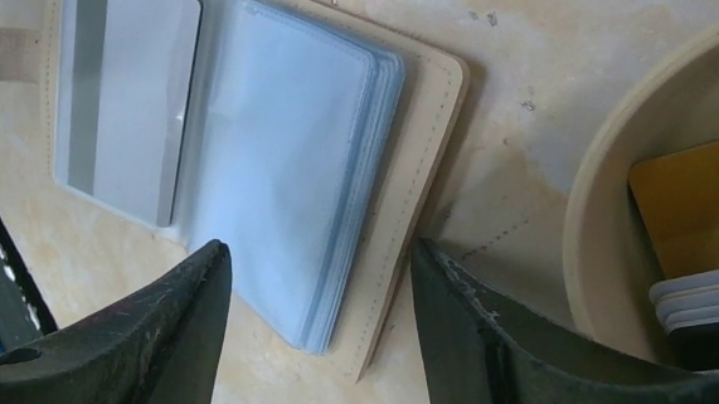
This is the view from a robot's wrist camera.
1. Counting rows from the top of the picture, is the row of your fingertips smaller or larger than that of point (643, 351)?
Smaller.
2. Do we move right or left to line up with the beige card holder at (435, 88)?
Right.
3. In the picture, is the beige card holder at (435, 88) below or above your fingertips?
Above.
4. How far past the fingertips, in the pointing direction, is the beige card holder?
Approx. 26 millimeters.
